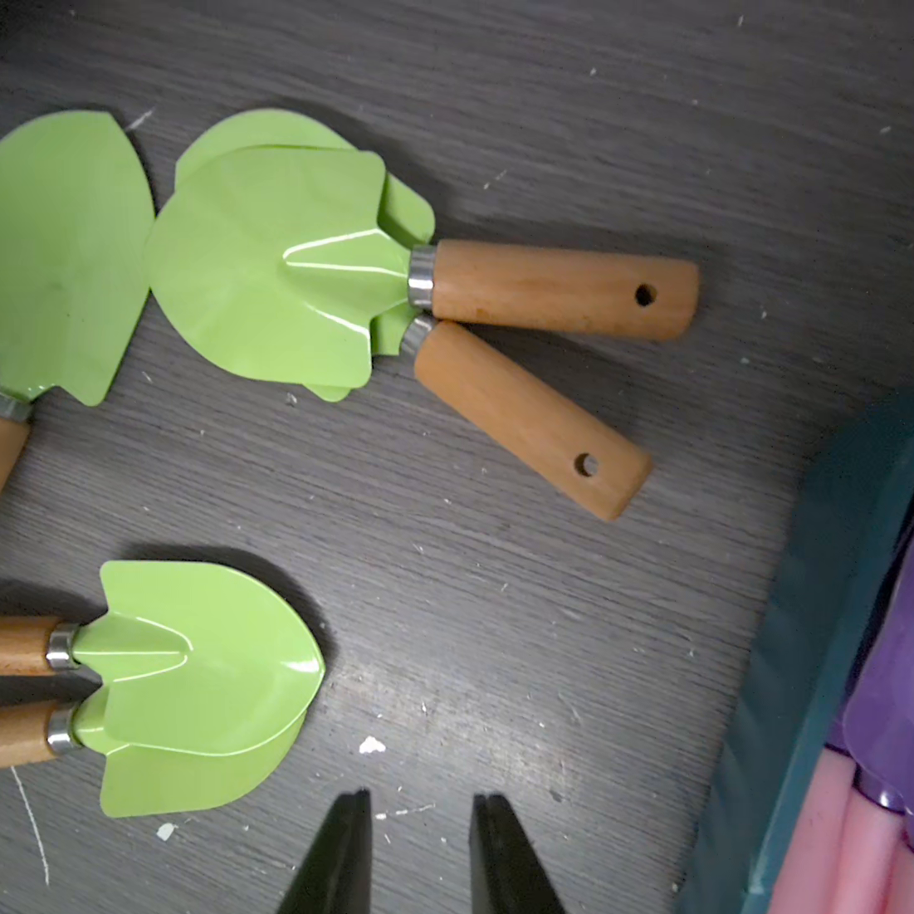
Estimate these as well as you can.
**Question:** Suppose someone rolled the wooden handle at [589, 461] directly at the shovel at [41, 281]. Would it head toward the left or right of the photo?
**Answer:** left

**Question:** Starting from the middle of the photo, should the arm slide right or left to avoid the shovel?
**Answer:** right

